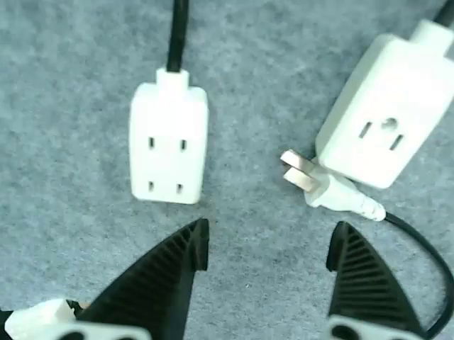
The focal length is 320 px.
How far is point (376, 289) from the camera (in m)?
0.087
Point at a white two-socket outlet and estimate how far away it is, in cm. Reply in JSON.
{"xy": [169, 142], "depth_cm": 12.7}
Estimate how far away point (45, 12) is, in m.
0.124
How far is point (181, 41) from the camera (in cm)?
12.0
